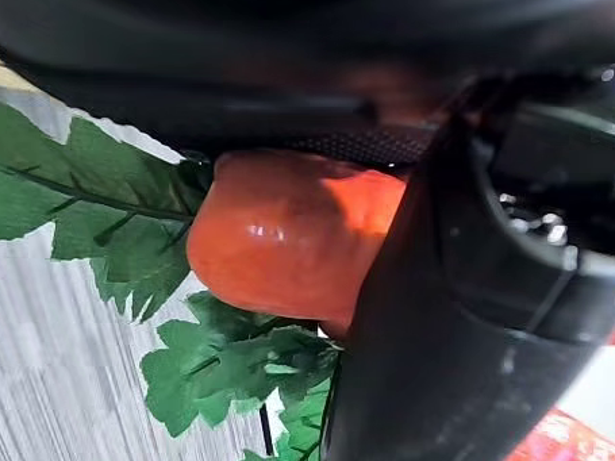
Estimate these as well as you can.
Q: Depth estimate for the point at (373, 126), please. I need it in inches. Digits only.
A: 2.7
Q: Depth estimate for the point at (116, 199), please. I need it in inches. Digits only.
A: 4.2
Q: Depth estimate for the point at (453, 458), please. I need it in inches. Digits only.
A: 2.7
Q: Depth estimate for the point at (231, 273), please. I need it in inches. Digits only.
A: 3.3
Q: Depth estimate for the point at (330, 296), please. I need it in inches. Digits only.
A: 3.2
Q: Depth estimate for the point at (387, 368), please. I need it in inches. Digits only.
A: 2.7
